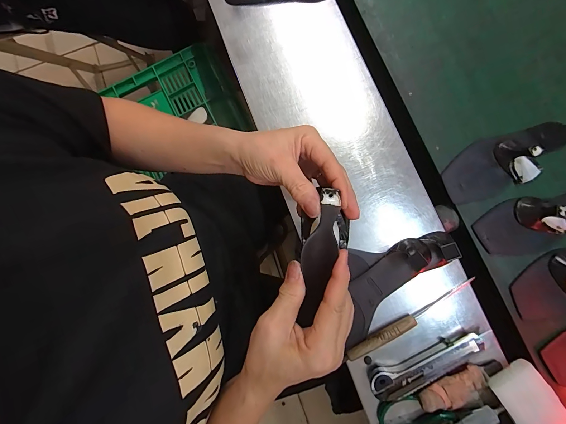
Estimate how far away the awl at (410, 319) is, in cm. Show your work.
Edges: (344, 356), (471, 284)
Real span: about 19.3 cm
Span in pixels = sqrt((471 - 344)^2 + (356 - 284)^2) = 146 px
Focal length: about 280 px
Distance from the camera = focal length * real span / span in pixels = 280 * 19.3 / 146 = 37.0 cm
